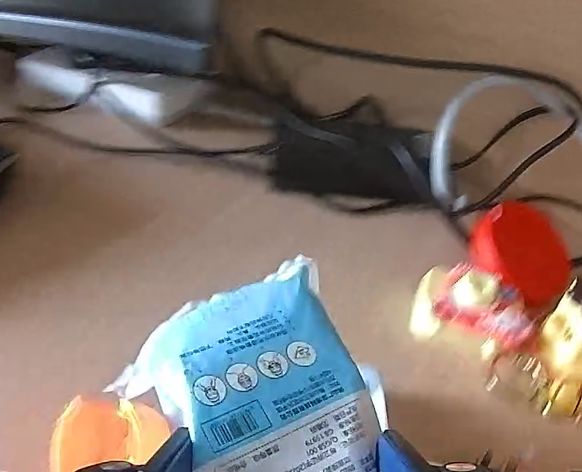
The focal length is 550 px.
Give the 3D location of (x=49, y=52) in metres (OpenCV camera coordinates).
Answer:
(-0.217, -0.173, 0.452)

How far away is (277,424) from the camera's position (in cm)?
13.0

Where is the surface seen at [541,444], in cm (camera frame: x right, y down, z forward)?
(11.4, 9.1, 21.9)

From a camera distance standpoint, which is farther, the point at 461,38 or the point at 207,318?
the point at 461,38

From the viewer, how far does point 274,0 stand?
1.276ft

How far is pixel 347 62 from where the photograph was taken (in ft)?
1.281

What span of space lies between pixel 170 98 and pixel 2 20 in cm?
14.1

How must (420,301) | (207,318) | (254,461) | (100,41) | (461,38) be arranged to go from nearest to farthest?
(254,461) < (207,318) < (420,301) < (100,41) < (461,38)

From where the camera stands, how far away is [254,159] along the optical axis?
38.1 centimetres

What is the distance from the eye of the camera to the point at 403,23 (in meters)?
0.354

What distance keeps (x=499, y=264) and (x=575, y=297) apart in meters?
0.047

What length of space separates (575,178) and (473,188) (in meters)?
0.075

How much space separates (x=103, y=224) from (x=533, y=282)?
0.243 m

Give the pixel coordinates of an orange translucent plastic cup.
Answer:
[100, 435]

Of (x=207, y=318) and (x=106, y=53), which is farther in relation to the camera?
(x=106, y=53)

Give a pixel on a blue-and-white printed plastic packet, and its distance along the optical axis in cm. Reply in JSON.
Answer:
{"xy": [279, 439], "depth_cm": 12.8}

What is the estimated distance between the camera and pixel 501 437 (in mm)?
221

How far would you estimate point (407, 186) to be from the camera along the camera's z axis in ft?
1.120

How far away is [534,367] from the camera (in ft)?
0.821
